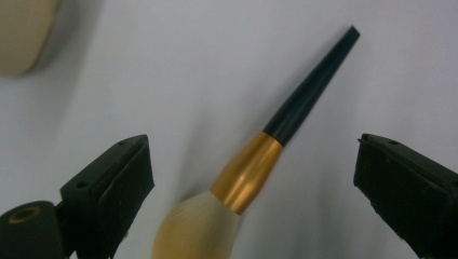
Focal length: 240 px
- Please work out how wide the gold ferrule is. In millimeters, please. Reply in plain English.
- Close to 22 mm.
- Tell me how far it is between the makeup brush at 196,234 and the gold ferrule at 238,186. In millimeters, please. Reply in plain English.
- Approximately 33 mm.
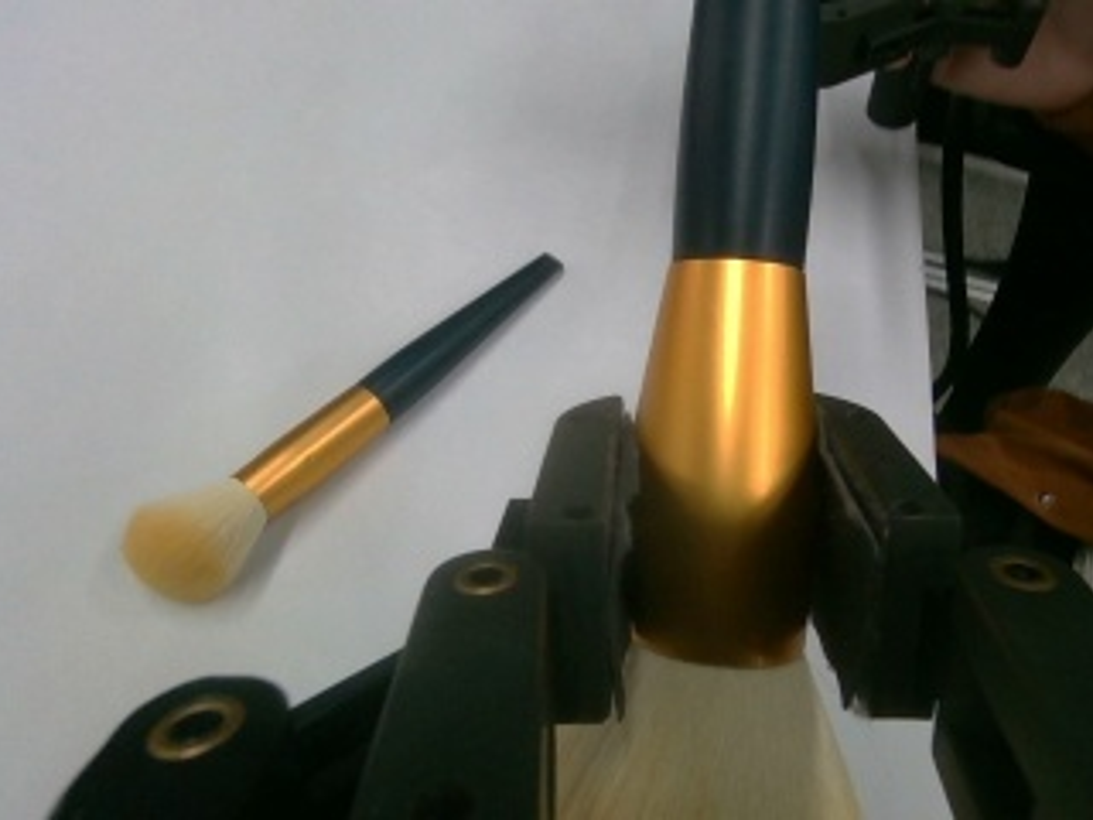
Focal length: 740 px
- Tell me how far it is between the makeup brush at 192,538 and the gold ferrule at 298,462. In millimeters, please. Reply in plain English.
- Approximately 34 mm.
